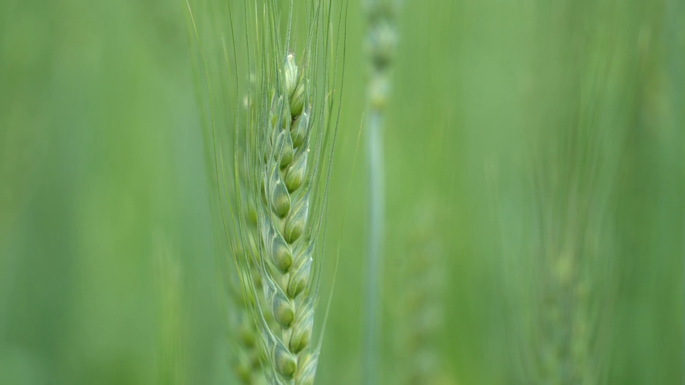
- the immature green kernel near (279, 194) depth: 199 millimetres
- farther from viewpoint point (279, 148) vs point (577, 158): point (577, 158)
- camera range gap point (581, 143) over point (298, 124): 52 millimetres
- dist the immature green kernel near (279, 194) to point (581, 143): 98 millimetres
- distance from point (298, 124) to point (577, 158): 95 millimetres
